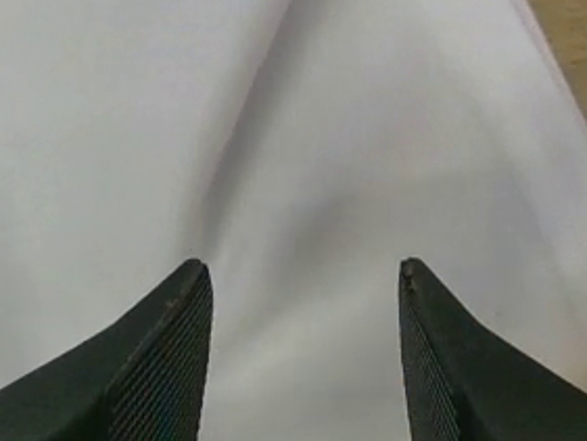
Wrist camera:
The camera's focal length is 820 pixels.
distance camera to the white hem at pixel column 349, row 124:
185 mm
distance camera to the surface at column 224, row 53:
183 mm
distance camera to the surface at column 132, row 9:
183 mm
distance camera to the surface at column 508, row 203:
186 mm
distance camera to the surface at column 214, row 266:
201 mm
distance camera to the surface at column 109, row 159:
195 mm
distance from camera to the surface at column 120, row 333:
110 mm
